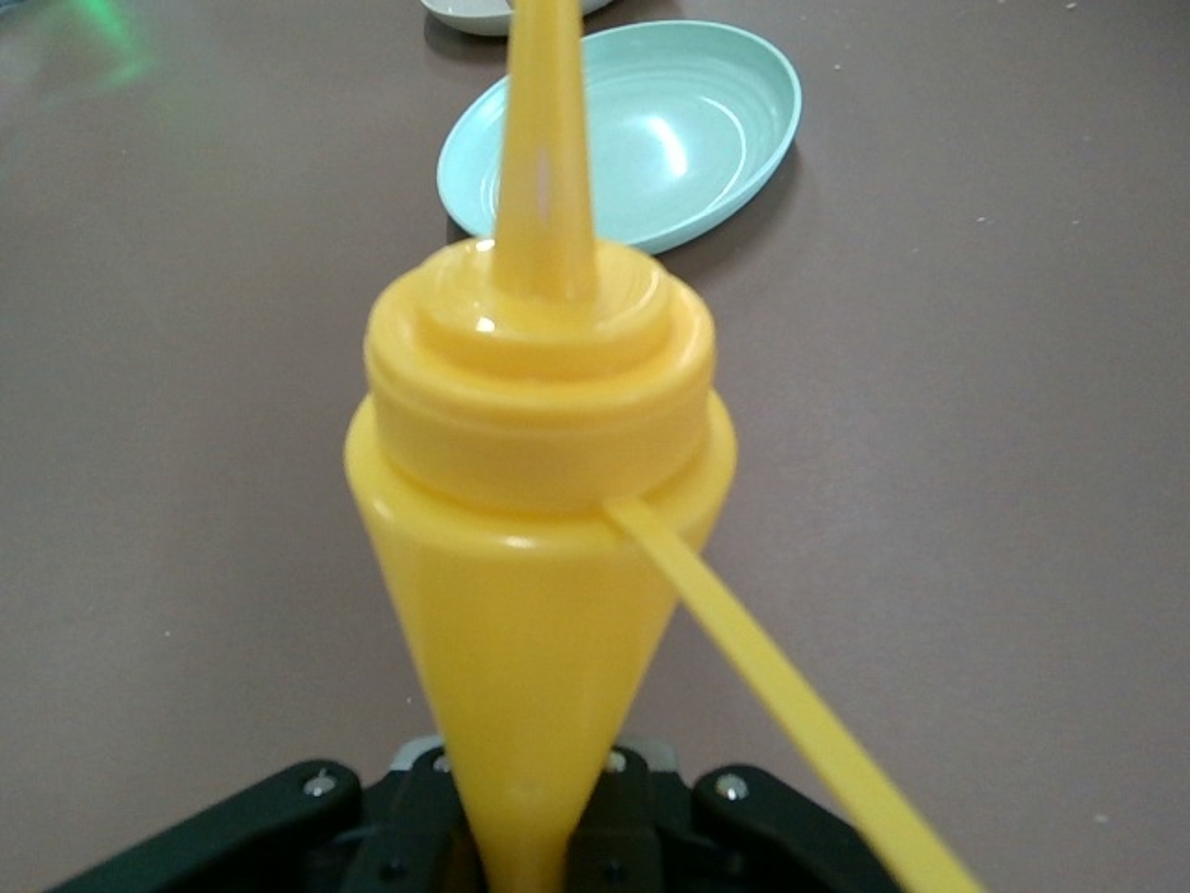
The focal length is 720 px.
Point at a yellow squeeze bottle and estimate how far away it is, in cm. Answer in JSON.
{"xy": [540, 358], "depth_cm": 10.5}
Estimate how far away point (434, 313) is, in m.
0.11
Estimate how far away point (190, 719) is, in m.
0.28
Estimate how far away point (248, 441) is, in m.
0.36
